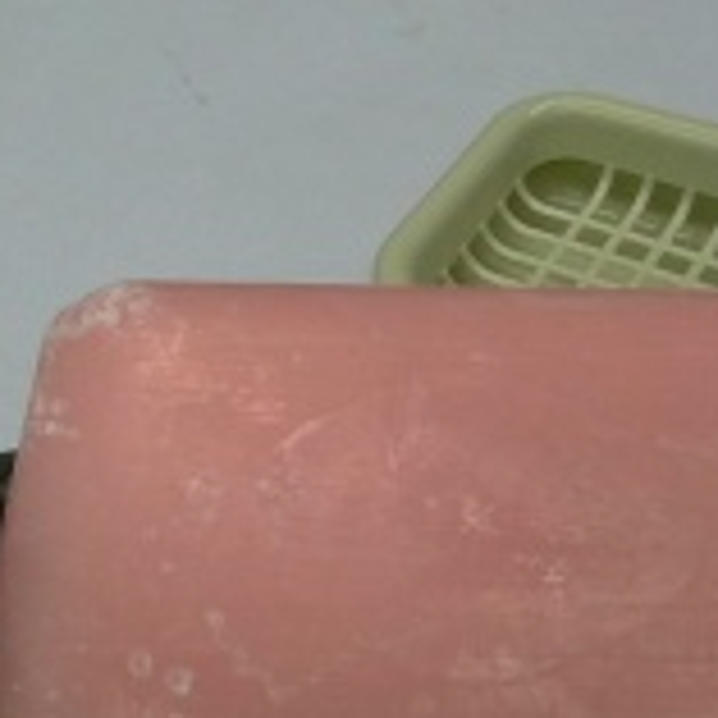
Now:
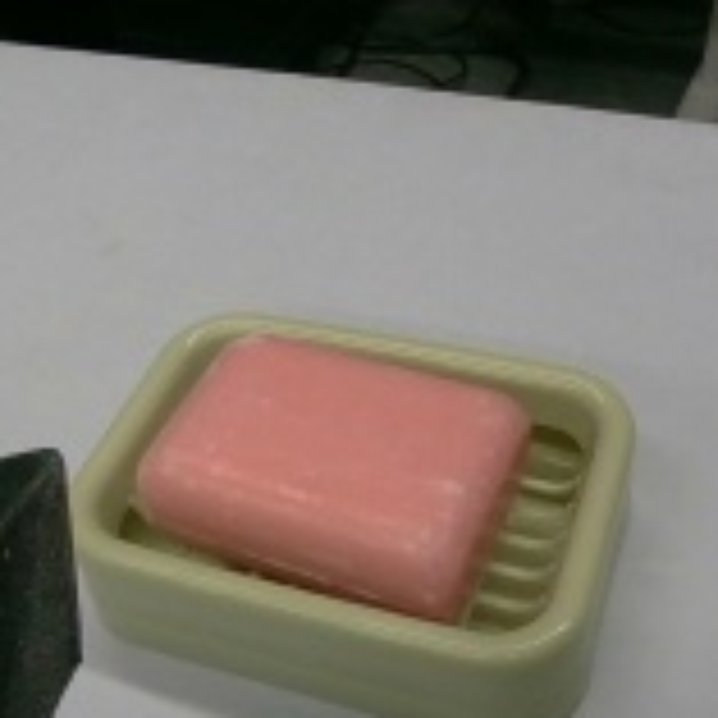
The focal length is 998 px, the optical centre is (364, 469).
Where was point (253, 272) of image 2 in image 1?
[568, 71]
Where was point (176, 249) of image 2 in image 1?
[481, 38]
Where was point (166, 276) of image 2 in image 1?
[469, 65]
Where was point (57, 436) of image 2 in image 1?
[340, 210]
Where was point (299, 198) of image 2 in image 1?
[625, 1]
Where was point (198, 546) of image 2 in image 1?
hidden
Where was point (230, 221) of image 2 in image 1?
[544, 17]
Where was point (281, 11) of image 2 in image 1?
out of view
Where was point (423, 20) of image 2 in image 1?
out of view
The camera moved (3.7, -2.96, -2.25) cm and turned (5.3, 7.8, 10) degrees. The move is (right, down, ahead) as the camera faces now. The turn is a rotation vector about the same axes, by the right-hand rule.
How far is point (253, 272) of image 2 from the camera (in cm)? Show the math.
Match in image 1: (568, 71)
Lens distortion: small
Without the rotation = (568, 71) rotated by (-5.3, -7.8, -10) degrees = (365, 163)
Disparity in x = 365 - 253 = 112 px
Pixels from centre = 365 - 364 = 1 px
Depth = (focal length * move right - pixels from centre * move ahead) / disparity = (998 * 3.7 - 1 * (-2.25)) / 112 = (3692.6 - (-2.25)) / 112 = 3694.85 / 112 = 33.0 cm
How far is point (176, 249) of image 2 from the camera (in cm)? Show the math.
Match in image 1: (481, 38)
Lens distortion: small
Without the rotation = (481, 38) rotated by (-5.3, -7.8, -10) degrees = (278, 142)
Disparity in y = 142 - 249 = -107 px
Pixels from centre = 142 - 469 = -327 px
Depth = (focal length * move down - pixels from centre * move ahead) / disparity = (998 * (-2.96) - (-327) * (-2.25)) / (-107) = (-2954.08 - 735.75) / (-107) = -3689.83 / (-107) = 34.5 cm
